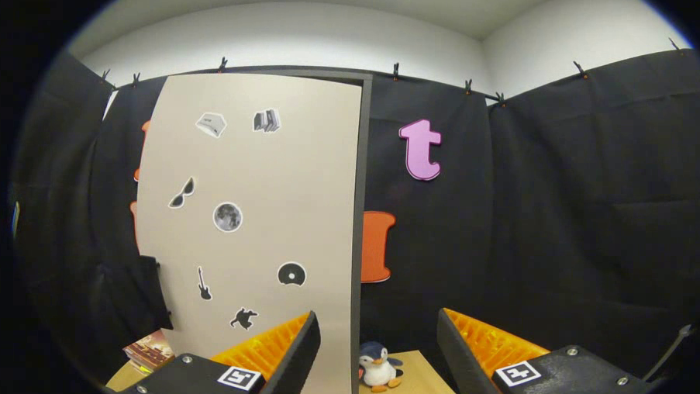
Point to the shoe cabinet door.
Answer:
(264, 177)

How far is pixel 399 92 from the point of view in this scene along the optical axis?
0.973 meters

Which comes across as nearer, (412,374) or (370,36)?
(412,374)

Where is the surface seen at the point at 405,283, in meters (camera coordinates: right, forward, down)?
(0.204, 0.886, 0.372)

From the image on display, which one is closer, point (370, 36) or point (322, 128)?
point (322, 128)

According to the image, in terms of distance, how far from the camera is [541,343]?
1.964ft

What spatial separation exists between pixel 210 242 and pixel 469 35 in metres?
2.372

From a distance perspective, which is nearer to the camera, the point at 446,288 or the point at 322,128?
the point at 322,128

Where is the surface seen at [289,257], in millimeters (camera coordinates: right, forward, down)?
(-86, 341, 95)

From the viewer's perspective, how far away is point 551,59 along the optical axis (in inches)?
36.01

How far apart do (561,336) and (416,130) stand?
109.1 cm

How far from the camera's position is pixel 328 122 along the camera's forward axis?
0.368 metres

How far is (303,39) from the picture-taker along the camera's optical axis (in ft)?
4.096

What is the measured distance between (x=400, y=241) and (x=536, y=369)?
0.867m

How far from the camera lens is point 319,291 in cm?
34.1

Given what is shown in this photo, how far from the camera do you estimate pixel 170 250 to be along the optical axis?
0.316 m

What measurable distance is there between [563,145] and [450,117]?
509mm

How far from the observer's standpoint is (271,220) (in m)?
0.344

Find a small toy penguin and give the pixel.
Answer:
(379,367)
